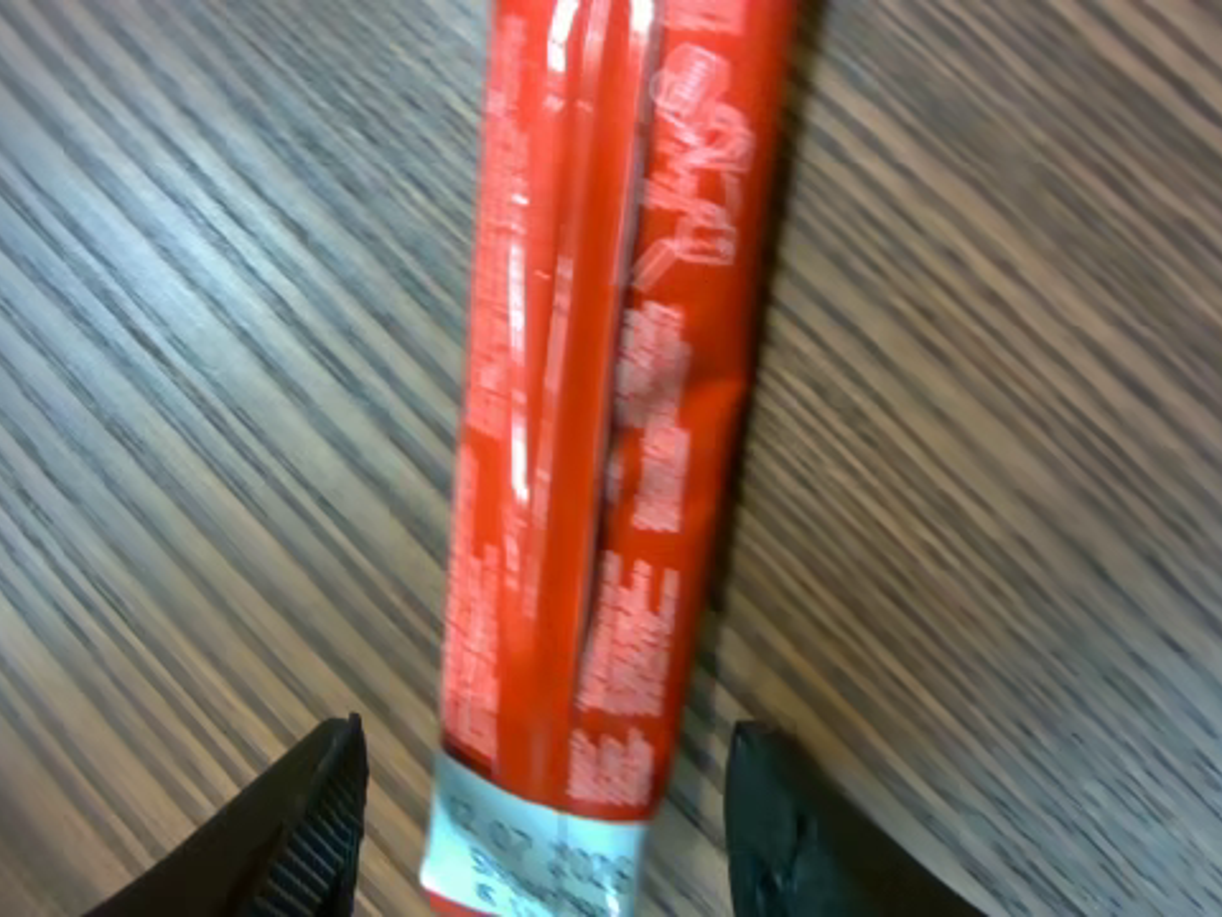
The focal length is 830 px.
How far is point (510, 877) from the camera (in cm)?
9.2
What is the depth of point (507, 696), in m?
0.09
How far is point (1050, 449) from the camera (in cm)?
7.7
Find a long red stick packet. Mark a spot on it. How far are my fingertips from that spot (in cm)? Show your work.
Where the fingertips would meet: at (543, 759), depth: about 9.5 cm
Long red stick packet: at (635, 85), depth: about 7.6 cm
Ahead = object depth - fingertip depth = 7.6 - 9.5 = -1.9 cm
Right of the fingertips: about 0.8 cm
Down from the fingertips: about -6.9 cm
Distance = sqrt(ahead^2 + right^2 + down^2) = sqrt((-1.9)^2 + 0.8^2 + (-6.9)^2) = 7.2 cm
